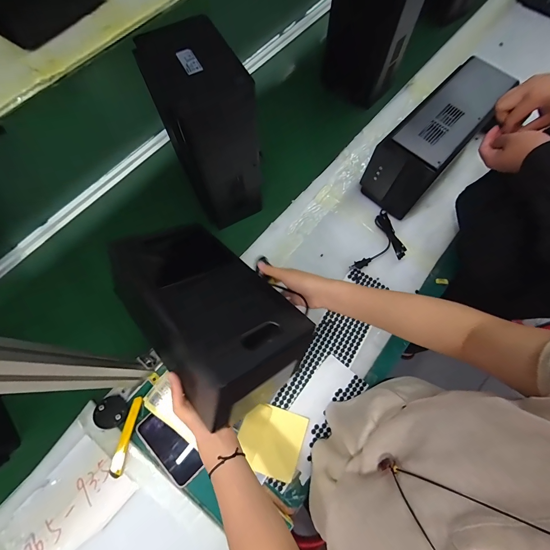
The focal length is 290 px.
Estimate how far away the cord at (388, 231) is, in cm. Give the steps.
Opposite edges: (383, 210), (352, 269)
Real size across the line of sight ≈ 16.0 cm
Apparent size = √((383 - 352)² + (269 - 210)²) = 67 px
Depth = focal length × real size / apparent size = 290 × 16.0 / 67 = 69.3 cm
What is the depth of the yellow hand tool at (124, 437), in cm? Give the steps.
Opposite edges: (137, 397), (113, 477)
Real size across the line of sight ≈ 16.6 cm
Apparent size = √((137 - 113)² + (477 - 397)²) = 84 px
Depth = focal length × real size / apparent size = 290 × 16.6 / 84 = 57.3 cm
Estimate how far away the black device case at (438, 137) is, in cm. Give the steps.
Opposite edges: (493, 66), (372, 201)
Real size across the line of sight ≈ 43.9 cm
Apparent size = √((493 - 372)² + (201 - 66)²) = 181 px
Depth = focal length × real size / apparent size = 290 × 43.9 / 181 = 70.3 cm
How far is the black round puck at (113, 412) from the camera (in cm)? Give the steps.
Opposite edges: (93, 412), (128, 412)
Real size across the line of sight ≈ 7.1 cm
Apparent size = 128 - 93 = 35 px
Depth = focal length × real size / apparent size = 290 × 7.1 / 35 = 58.8 cm
